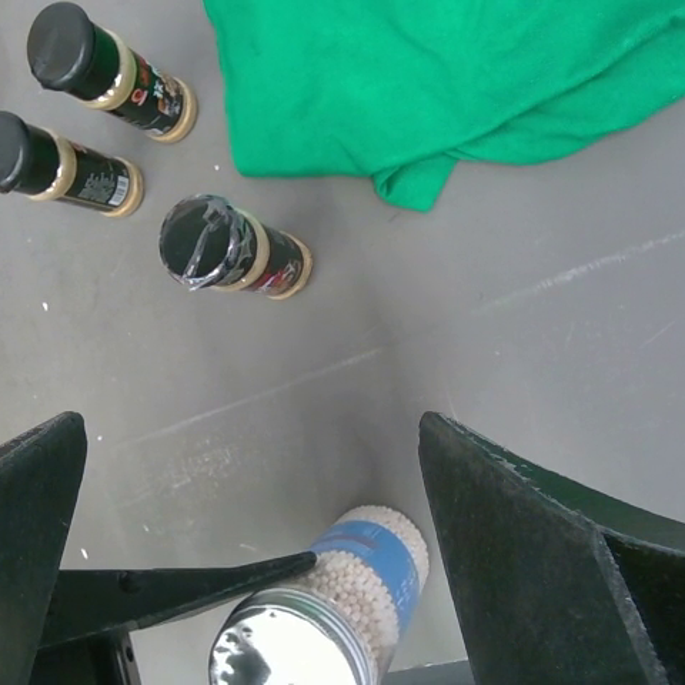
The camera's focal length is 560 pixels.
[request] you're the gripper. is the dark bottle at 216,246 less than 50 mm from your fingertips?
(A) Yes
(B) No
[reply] (B) No
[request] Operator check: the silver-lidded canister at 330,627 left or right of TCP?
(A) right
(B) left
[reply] (A) right
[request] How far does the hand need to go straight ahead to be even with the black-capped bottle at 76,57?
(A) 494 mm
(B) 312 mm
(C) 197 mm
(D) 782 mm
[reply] (C) 197 mm
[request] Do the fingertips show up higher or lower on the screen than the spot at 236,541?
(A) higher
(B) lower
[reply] (A) higher
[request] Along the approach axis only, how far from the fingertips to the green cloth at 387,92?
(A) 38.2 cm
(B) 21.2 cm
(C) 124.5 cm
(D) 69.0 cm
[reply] (B) 21.2 cm
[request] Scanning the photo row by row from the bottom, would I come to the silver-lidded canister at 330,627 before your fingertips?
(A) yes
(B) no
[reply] (A) yes
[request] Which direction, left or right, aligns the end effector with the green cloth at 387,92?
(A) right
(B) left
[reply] (A) right
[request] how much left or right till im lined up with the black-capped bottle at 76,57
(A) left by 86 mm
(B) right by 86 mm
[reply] (A) left by 86 mm
